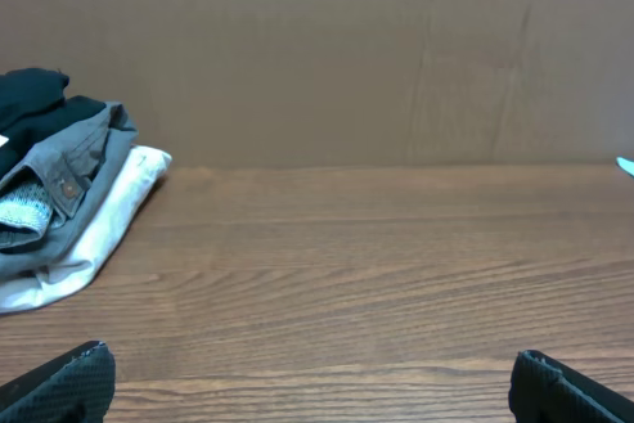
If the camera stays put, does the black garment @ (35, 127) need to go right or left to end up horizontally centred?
right
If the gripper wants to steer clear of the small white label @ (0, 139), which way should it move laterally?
right
